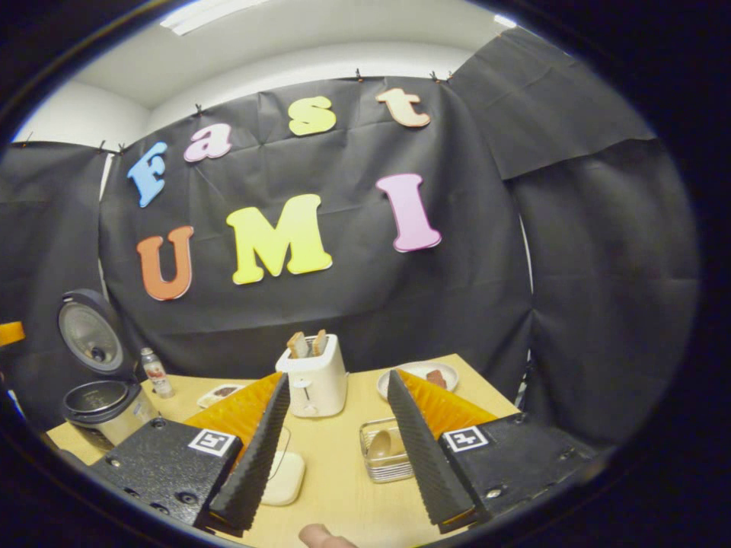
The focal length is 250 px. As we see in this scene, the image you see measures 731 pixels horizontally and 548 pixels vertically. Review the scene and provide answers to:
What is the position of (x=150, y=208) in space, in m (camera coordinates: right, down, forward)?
(-0.887, -0.330, 0.696)

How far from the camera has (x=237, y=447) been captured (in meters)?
0.058

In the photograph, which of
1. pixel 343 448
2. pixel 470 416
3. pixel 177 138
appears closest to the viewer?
pixel 470 416

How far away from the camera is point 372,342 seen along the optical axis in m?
0.780

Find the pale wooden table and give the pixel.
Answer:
(337, 487)

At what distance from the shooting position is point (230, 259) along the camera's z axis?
29.64 inches

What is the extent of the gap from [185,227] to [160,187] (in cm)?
30.0

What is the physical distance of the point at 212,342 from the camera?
2.375 ft

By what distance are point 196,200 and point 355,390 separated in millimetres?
931

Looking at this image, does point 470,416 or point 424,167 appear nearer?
point 470,416

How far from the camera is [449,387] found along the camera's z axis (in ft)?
1.592

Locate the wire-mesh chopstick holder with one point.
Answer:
(384, 448)

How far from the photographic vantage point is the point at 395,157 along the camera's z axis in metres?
0.798

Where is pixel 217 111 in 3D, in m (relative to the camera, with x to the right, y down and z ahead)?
(-0.657, -0.894, 0.748)

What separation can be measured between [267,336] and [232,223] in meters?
0.470

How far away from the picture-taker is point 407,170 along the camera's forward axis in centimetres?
79.0

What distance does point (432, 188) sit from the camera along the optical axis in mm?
786

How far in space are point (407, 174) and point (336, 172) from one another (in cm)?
24.9

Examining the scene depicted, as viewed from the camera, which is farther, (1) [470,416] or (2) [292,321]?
(2) [292,321]
